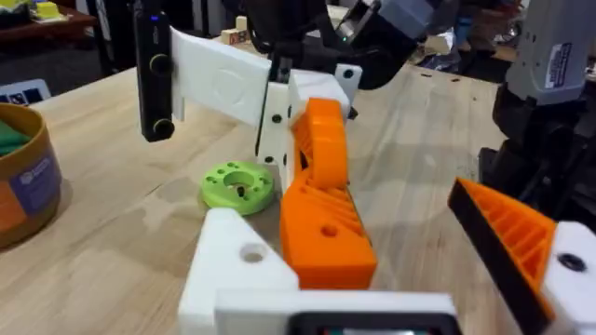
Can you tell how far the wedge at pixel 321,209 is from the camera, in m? That's 0.171 m.
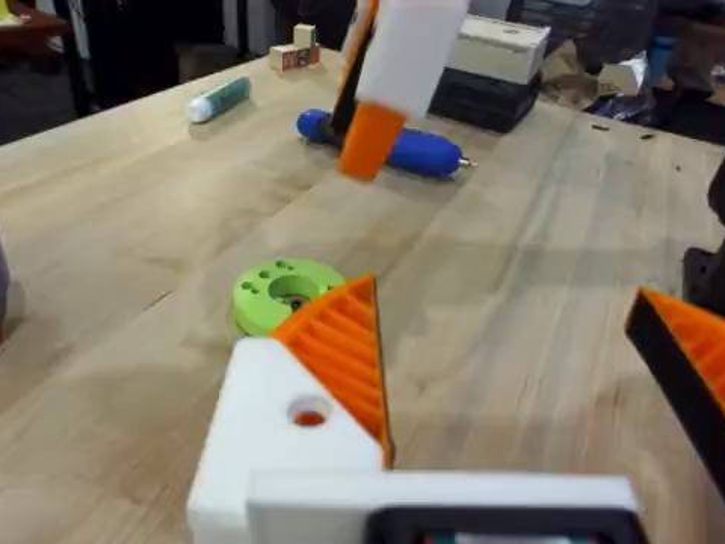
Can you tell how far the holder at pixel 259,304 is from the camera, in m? That's 0.400 m.
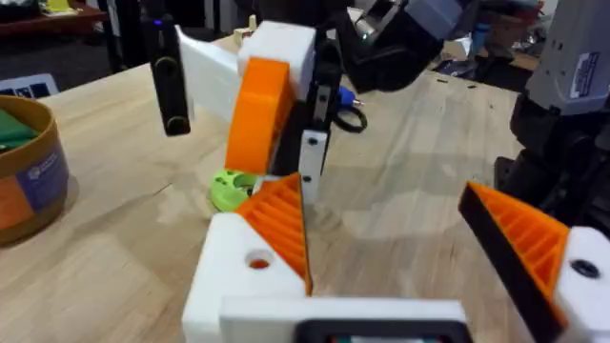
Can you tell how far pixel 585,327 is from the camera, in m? That's 0.140 m.
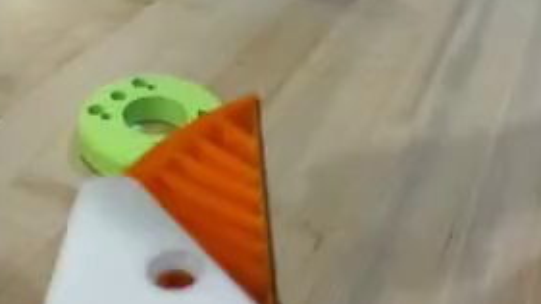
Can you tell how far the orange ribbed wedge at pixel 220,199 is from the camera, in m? That's 0.158 m.
